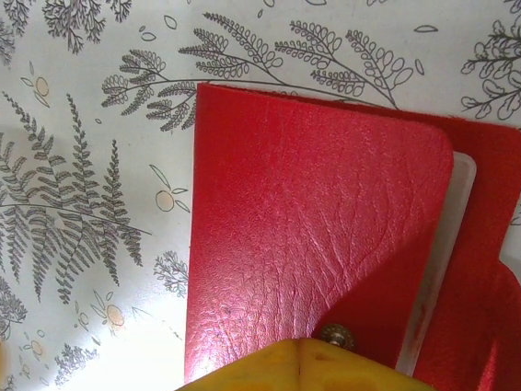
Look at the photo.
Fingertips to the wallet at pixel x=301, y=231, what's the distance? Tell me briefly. Straight-line range from the fingertips to the wallet at pixel x=301, y=231: 3.3 cm.
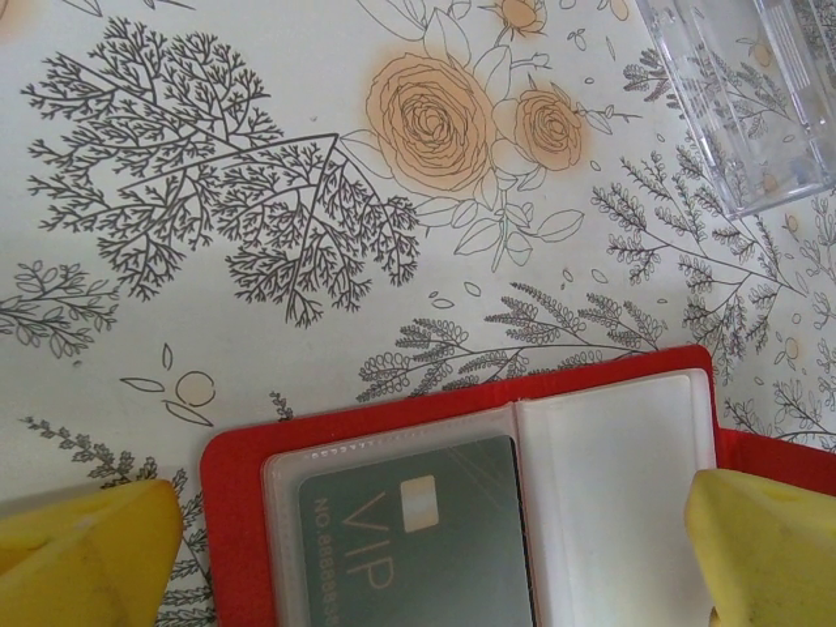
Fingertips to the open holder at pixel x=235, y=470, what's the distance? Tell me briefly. Straight-line range from the fingertips to the open holder at pixel x=235, y=470: 3.9 cm.
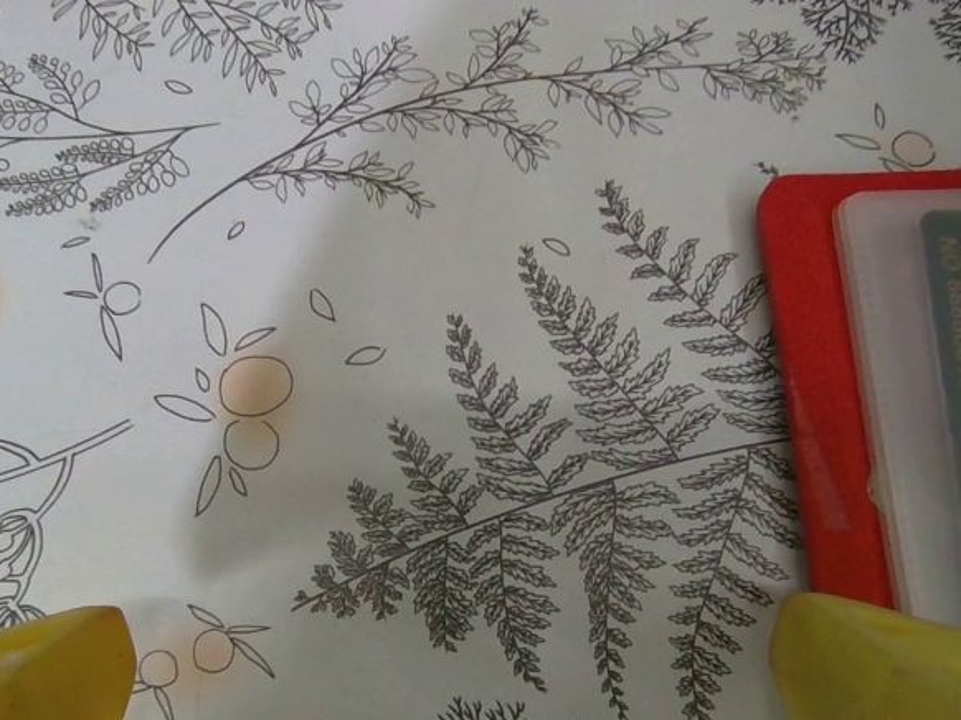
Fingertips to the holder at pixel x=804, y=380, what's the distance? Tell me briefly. Straight-line range from the fingertips to the holder at pixel x=804, y=380: 7.0 cm.
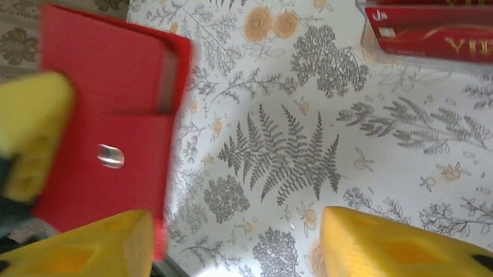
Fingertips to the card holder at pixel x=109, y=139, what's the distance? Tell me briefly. Straight-line range from the fingertips to the card holder at pixel x=109, y=139: 7.4 cm.
